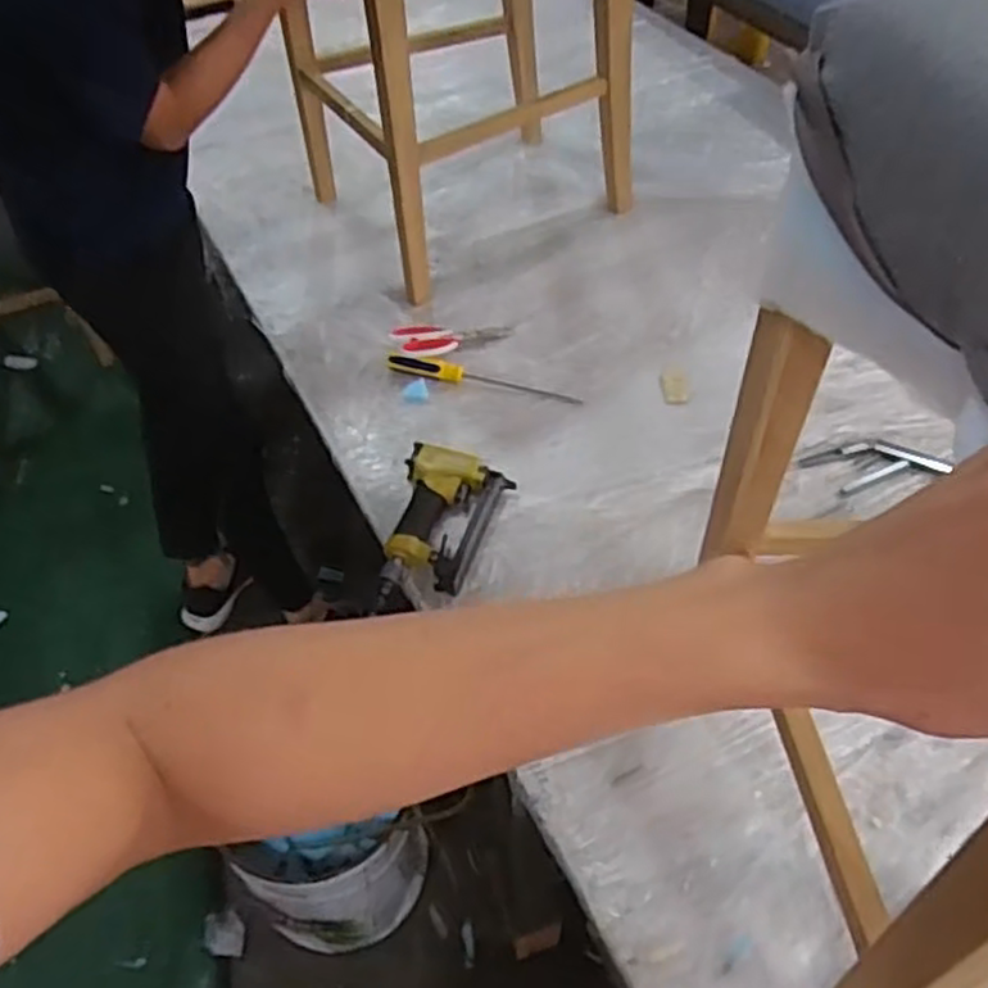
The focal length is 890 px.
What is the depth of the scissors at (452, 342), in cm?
132.8
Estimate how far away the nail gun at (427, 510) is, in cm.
109.0
